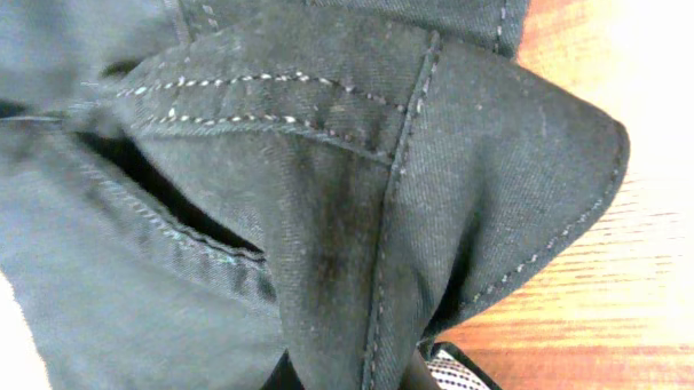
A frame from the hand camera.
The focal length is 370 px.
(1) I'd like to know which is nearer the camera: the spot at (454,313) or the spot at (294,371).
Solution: The spot at (294,371).
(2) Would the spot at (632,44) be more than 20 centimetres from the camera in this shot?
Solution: No.
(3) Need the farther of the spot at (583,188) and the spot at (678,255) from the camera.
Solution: The spot at (678,255).
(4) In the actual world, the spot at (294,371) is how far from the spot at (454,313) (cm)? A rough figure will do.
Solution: About 5 centimetres.
